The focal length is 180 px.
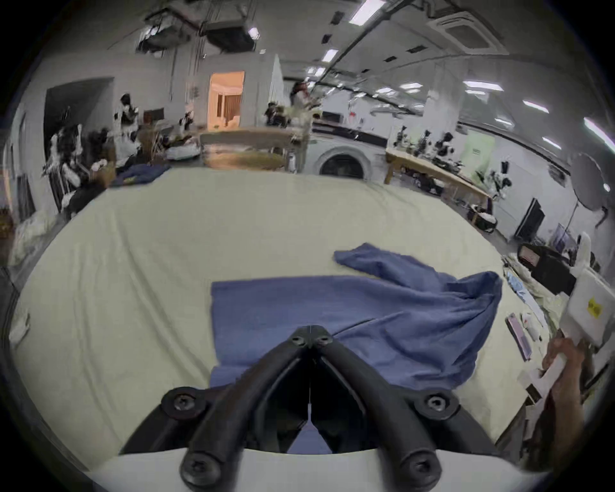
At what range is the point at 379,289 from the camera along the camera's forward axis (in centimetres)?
30.4

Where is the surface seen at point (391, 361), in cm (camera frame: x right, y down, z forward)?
(10.8, 14.7, 18.8)

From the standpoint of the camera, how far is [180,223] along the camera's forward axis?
0.387m

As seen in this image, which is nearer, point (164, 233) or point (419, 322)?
point (419, 322)

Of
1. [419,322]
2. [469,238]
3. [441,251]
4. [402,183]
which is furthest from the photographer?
[402,183]

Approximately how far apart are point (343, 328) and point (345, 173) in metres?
1.284

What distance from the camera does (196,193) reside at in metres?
0.526

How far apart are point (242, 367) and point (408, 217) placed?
0.698m

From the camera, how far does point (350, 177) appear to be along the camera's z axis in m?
1.323

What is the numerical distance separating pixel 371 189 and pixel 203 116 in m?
6.333

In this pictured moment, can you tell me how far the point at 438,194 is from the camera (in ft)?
11.543

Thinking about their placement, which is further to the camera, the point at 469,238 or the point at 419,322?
the point at 469,238

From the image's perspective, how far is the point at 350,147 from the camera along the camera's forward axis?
44.47 inches

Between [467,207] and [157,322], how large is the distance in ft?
18.352

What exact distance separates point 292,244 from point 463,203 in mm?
5386

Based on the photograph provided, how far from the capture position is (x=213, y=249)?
13.36 inches

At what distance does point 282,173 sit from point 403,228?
0.582 meters

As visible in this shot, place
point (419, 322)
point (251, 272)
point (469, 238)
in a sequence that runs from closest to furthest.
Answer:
point (419, 322), point (251, 272), point (469, 238)

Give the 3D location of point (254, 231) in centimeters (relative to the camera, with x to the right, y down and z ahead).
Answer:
(-12.4, -3.5, 41.2)

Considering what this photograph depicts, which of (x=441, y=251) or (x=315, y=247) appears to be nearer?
(x=315, y=247)

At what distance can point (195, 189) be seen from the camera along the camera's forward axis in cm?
55.2

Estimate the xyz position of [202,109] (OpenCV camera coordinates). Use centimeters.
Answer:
(-333.9, -435.0, 406.0)

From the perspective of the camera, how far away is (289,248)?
0.383 metres
